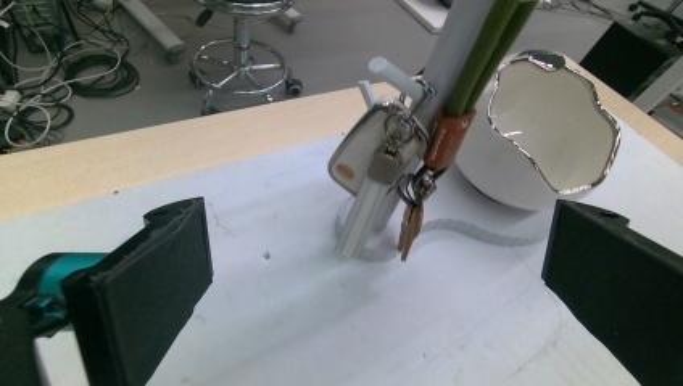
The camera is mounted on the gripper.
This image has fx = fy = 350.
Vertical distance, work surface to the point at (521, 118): 1.9 inches.
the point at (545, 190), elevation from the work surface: 2.7 inches.
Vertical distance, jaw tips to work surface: 5.7 inches.
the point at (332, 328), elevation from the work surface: 0.0 inches.
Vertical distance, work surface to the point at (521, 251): 0.0 inches.
